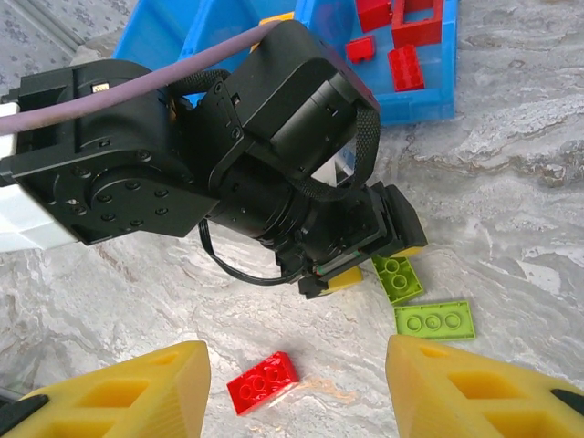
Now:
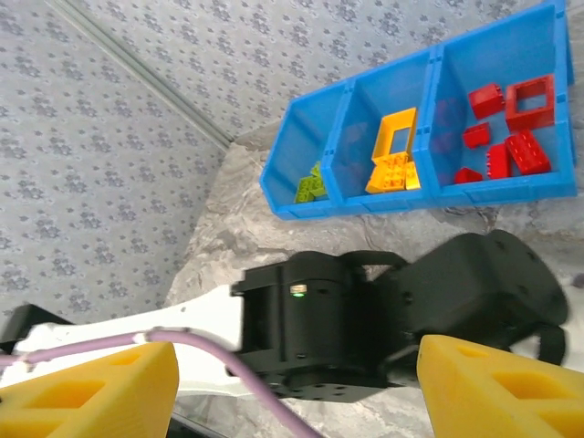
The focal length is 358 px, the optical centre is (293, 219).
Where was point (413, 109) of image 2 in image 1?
[295, 12]
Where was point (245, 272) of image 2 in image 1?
moved
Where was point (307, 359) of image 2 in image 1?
moved
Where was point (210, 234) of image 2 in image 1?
hidden
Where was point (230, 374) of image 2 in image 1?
moved
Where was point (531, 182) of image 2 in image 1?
[411, 99]
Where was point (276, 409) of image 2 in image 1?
moved
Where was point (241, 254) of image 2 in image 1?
hidden
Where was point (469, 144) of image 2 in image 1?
[352, 57]
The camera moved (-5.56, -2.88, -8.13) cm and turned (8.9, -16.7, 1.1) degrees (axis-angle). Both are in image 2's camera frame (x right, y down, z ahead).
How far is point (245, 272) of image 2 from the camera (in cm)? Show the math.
Same point in image 1: it moved, so can't triangulate
Estimated depth ≈ 22.9 cm
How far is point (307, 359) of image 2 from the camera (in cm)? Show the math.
Same point in image 1: it moved, so can't triangulate
Estimated depth ≈ 18.4 cm
